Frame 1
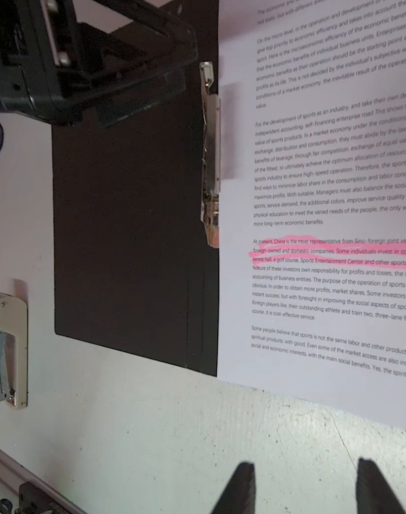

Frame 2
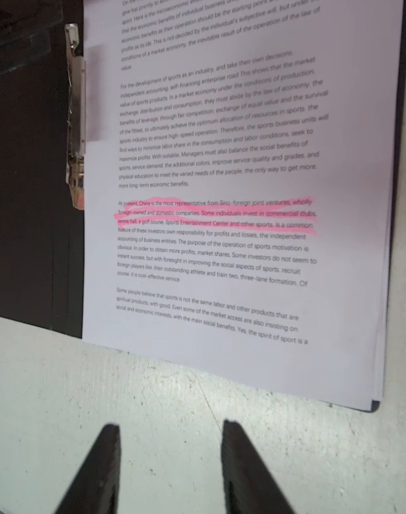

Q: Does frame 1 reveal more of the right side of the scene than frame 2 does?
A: no
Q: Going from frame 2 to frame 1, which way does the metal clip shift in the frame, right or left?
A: right
